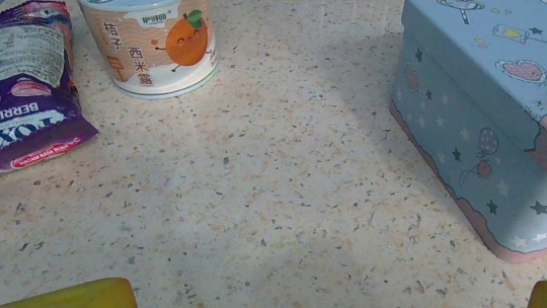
| TCP lateral offset to the tin at (527, 118) | right 7.1 centimeters |
| the tin at (527, 118) depth value | 14.1 centimeters |
| Image-frame vertical shift to point the jaws at the tin at (527, 118) | up |
